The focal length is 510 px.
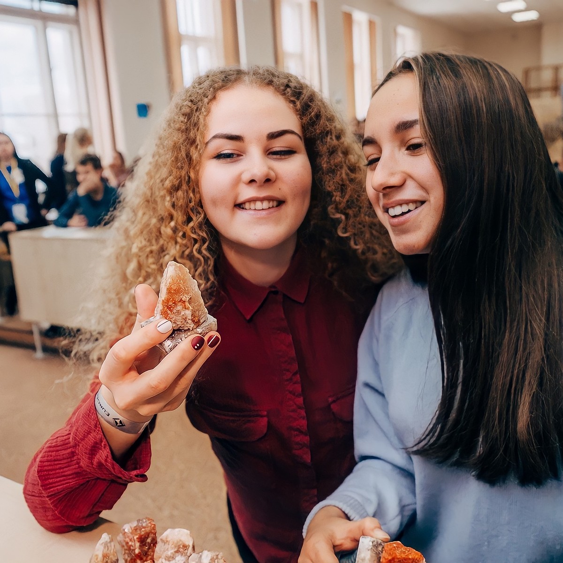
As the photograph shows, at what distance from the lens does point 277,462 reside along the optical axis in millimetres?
948

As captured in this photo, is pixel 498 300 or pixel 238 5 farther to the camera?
pixel 238 5

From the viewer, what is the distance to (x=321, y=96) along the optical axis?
3.20 ft

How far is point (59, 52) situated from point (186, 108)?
21 centimetres

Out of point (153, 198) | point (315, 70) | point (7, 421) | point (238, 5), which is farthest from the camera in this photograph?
point (315, 70)

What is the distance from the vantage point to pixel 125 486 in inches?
32.1

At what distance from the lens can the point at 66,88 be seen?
2.56 feet

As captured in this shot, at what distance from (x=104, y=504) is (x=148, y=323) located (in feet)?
1.26

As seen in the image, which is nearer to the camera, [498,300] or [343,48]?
[498,300]

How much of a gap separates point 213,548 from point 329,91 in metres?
1.15

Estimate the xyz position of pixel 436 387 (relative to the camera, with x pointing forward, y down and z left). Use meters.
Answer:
(0.88, 0.18, -0.27)

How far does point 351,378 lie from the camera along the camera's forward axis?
3.29ft

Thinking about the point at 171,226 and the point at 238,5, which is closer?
the point at 171,226

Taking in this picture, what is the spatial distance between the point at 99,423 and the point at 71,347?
0.62ft

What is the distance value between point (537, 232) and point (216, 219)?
0.51m

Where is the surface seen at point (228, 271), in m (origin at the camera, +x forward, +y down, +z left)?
(0.95, -0.02, 0.10)

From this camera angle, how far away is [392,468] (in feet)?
3.01

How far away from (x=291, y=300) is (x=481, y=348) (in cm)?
35

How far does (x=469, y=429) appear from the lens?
82 cm

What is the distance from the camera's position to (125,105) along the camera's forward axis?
3.04 feet

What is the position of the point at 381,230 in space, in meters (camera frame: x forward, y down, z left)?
(1.06, -0.11, -0.21)

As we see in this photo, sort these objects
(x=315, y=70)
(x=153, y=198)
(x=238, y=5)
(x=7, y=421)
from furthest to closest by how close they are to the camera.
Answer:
(x=315, y=70)
(x=238, y=5)
(x=153, y=198)
(x=7, y=421)

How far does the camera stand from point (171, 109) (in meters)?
0.93
